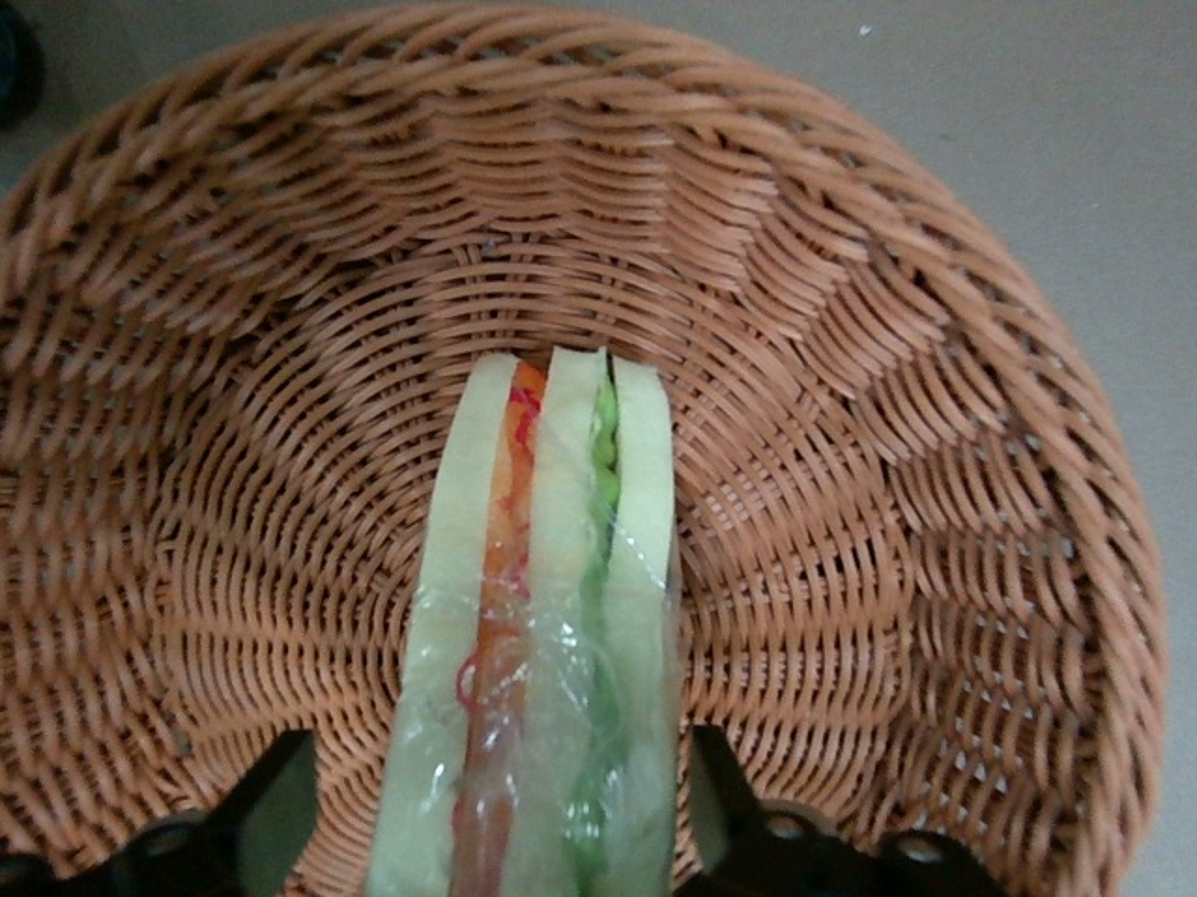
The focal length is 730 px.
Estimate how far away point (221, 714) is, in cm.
21.5
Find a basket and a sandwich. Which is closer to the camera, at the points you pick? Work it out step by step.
Basket: at (898, 469), depth ≈ 18.6 cm
Sandwich: at (545, 638), depth ≈ 14.7 cm
Compare the depths: 14.7 < 18.6
Closer: sandwich
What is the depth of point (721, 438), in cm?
19.5
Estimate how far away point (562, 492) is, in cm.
15.9
